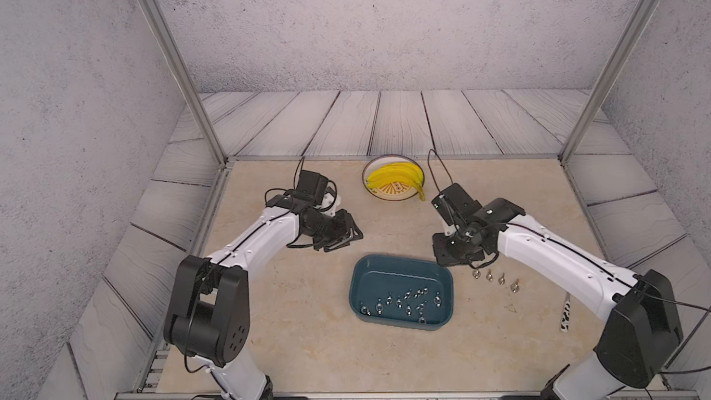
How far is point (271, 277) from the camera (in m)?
0.97
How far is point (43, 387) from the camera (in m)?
0.60
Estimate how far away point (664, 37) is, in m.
0.85
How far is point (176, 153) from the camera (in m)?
1.01
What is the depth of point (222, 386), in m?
0.58
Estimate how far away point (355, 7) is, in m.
0.90
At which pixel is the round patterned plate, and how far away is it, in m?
(390, 192), 1.134 m
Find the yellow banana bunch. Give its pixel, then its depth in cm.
(408, 173), 111.8 cm
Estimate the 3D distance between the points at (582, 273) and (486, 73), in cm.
70.7
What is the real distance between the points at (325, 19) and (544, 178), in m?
0.83
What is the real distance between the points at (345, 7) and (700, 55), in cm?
77.8
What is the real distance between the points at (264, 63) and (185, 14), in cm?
21.4
